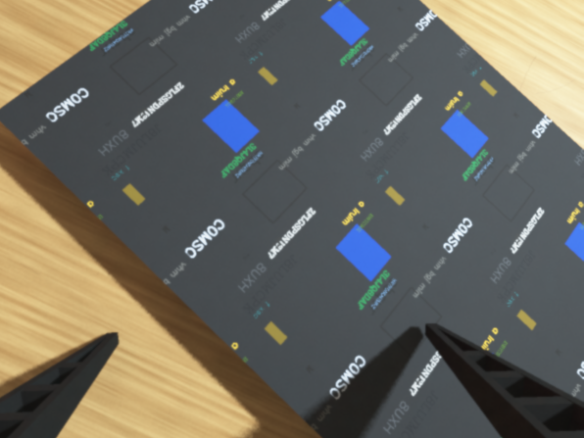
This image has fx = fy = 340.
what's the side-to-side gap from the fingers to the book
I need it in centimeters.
That's 2.1 centimeters to the right.
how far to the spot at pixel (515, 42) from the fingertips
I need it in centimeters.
The spot at pixel (515, 42) is 18.2 centimeters away.
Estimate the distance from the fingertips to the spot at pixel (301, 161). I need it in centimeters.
It measures 6.2 centimeters.
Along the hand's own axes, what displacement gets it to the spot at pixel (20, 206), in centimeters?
9.0 centimeters to the left, 4.2 centimeters up and 1.4 centimeters forward from the fingertips.
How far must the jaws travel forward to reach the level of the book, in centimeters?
1.7 centimeters in the pointing direction.
